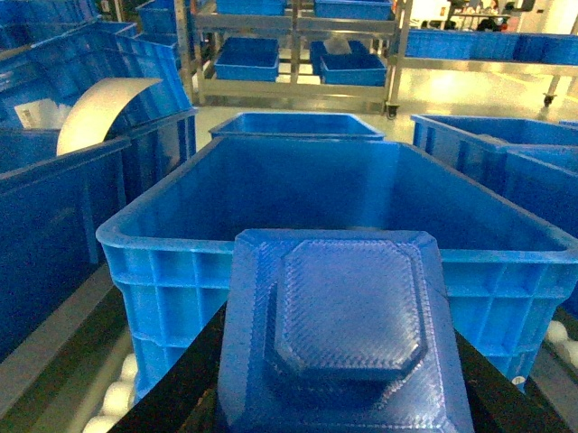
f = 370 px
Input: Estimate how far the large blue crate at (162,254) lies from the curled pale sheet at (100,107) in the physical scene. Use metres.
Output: 0.437 metres
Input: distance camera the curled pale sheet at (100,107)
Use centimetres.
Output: 54.5 centimetres
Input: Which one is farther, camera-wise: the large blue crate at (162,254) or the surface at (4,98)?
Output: the surface at (4,98)
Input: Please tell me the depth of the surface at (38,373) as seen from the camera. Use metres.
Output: 0.311 metres
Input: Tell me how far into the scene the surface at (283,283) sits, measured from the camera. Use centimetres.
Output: 6.6 centimetres
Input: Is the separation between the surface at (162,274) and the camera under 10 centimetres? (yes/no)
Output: no
